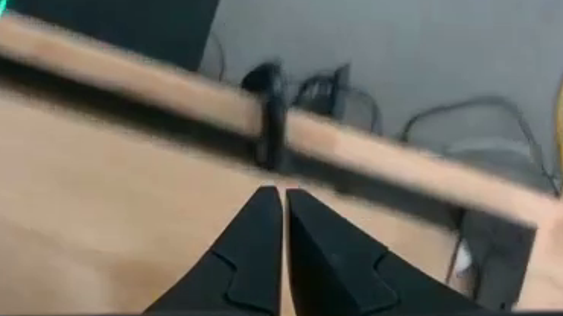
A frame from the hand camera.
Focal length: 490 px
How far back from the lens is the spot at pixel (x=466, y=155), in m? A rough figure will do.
1.42 m.
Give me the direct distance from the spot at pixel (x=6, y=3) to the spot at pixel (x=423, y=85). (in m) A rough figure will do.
1.07 m.
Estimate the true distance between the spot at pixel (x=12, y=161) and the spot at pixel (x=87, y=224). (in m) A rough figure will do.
0.04 m.
